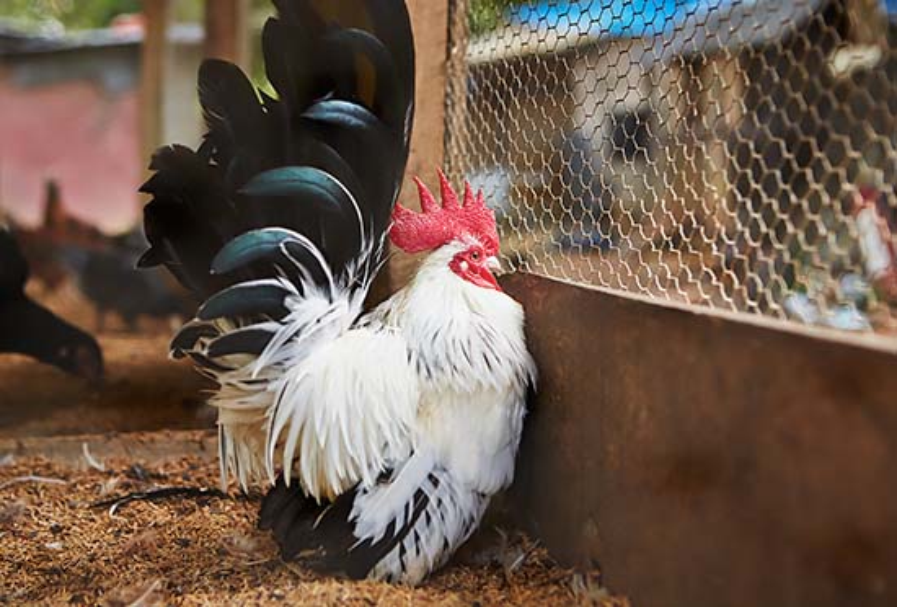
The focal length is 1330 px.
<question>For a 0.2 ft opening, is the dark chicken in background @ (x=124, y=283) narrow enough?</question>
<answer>No.</answer>
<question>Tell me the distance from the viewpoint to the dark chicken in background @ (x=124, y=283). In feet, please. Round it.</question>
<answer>7 ft.</answer>
